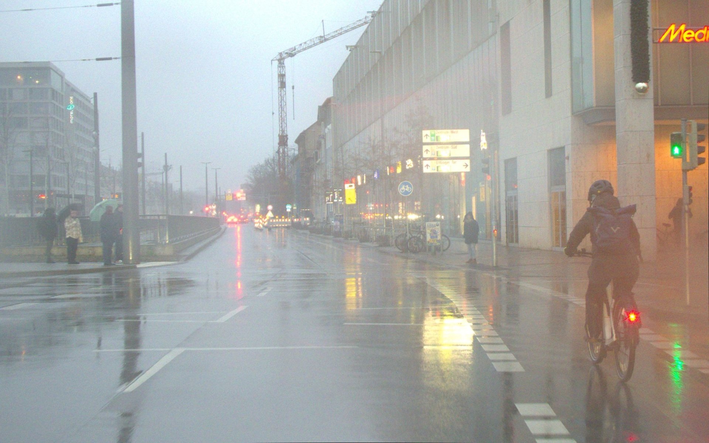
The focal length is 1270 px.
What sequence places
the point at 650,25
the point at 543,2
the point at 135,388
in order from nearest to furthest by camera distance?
1. the point at 135,388
2. the point at 650,25
3. the point at 543,2

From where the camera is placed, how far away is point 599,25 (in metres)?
46.2

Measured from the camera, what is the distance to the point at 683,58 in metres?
39.1

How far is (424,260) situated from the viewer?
4737 centimetres

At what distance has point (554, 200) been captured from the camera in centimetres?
4565

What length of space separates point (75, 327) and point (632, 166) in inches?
643

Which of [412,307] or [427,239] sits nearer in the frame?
[427,239]

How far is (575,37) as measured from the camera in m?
42.2

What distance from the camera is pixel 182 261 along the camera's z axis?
3701 cm

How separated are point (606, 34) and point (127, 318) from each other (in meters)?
16.8

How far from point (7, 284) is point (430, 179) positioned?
25.4 meters

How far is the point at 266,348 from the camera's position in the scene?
13.1 metres

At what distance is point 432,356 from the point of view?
47.3 meters

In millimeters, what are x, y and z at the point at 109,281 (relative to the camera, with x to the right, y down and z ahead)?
(-5796, 1530, 30217)

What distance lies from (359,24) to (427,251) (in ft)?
28.8

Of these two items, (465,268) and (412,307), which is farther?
(412,307)

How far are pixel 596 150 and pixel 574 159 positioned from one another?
5.25 m

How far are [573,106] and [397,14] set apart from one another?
26.9 ft

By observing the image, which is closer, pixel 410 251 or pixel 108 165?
pixel 108 165

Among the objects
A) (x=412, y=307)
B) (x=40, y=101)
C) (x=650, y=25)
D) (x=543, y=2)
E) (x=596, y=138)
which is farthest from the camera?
(x=412, y=307)

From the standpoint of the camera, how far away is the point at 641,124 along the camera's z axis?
35.7 m

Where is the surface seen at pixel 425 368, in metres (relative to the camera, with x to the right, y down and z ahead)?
(2.73, 5.61, 47.11)

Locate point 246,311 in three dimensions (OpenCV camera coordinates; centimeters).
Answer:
(-148, 131, 1766)
